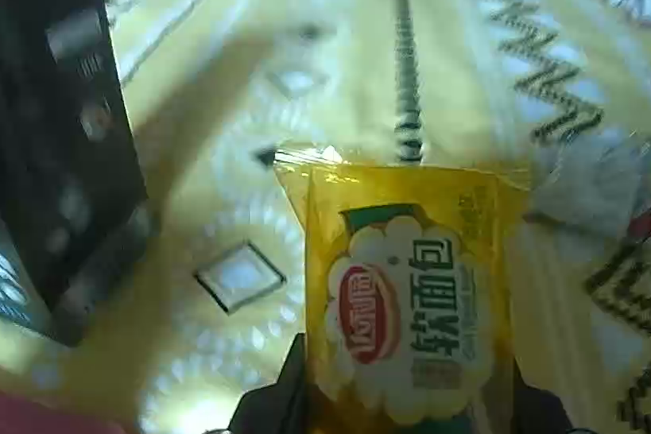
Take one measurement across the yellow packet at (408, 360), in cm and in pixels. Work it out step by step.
Actual size ~ 4.0 cm
Edge pixels: (307, 360), (513, 361)
Size in the image = sqrt((513 - 307)**2 + (361 - 360)**2) = 206 px
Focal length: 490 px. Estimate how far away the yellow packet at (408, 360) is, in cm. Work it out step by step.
Depth = focal length * actual size / size in the image = 490 * 4.0 / 206 = 9.5 cm
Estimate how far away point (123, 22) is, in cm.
48.3
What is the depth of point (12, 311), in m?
0.198
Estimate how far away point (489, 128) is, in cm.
35.2
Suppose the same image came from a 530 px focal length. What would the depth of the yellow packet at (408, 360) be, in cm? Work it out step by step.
Depth = focal length * actual size / size in the image = 530 * 4.0 / 206 = 10.3 cm
